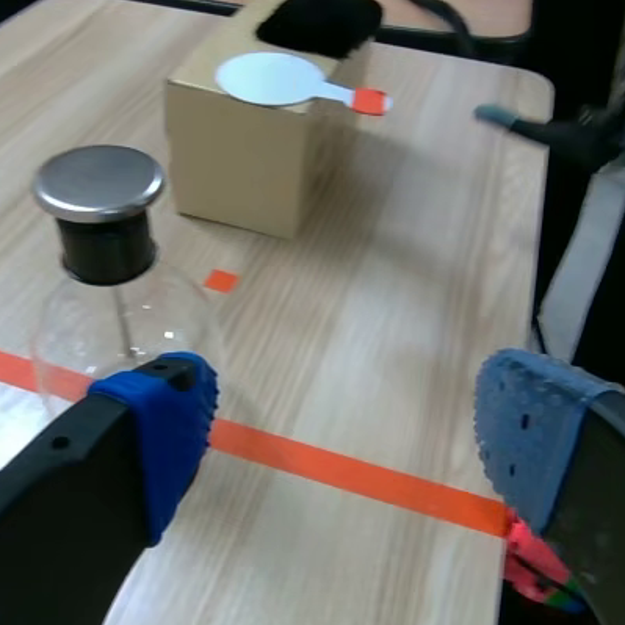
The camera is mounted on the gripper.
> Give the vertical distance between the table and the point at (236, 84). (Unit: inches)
4.0 inches
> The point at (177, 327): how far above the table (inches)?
3.1 inches
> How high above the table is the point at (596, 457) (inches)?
8.1 inches
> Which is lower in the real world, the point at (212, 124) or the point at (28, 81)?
the point at (28, 81)
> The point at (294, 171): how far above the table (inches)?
2.2 inches
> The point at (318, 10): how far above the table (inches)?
4.4 inches
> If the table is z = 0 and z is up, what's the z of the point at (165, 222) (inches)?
0.0 inches
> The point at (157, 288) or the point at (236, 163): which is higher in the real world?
the point at (157, 288)
